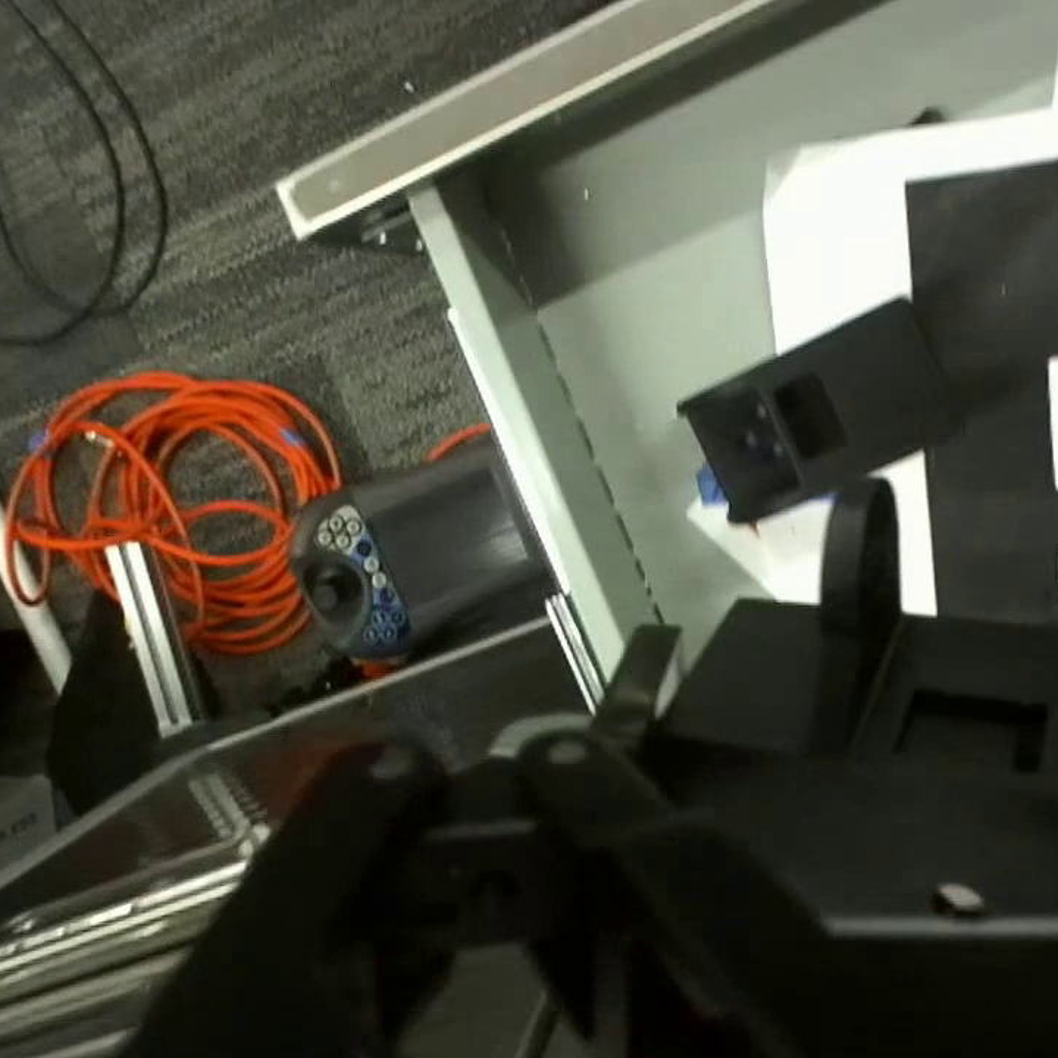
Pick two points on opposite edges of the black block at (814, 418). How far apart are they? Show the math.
Real size ≈ 7.8 cm
Edge pixels: (710, 468), (932, 363)
Size in pixels = √((932 − 710)² + (468 − 363)²) = 246 px
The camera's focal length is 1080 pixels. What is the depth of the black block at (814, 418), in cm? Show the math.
Depth = focal length × real size ÷ size in pixels = 1080 × 7.8 ÷ 246 = 34.2 cm
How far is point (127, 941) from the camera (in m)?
0.493
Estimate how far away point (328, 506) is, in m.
1.103
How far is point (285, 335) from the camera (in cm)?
116.9
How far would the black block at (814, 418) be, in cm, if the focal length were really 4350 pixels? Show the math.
Depth = focal length × real size ÷ size in pixels = 4350 × 7.8 ÷ 246 = 137.9 cm
